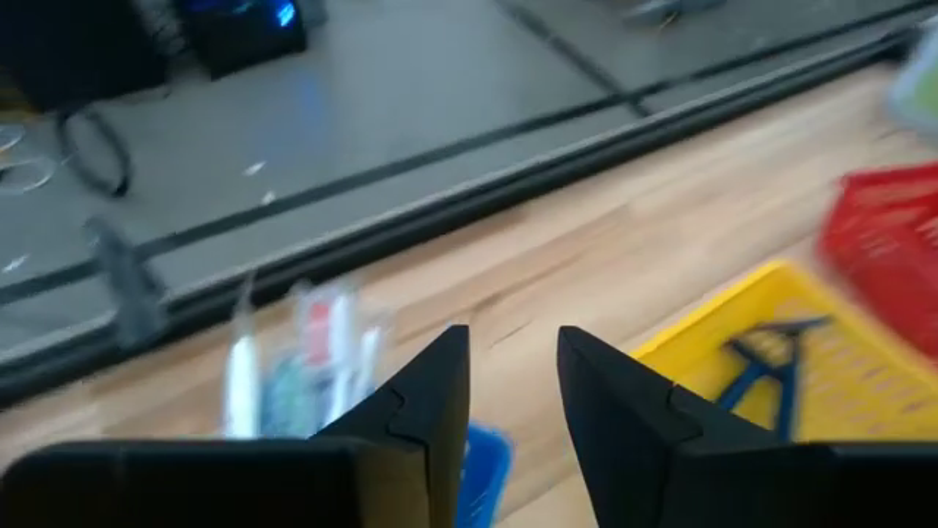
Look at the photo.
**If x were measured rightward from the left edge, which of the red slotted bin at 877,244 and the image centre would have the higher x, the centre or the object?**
the object

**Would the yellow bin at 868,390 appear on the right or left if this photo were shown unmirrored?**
right

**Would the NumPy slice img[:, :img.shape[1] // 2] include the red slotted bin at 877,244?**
no

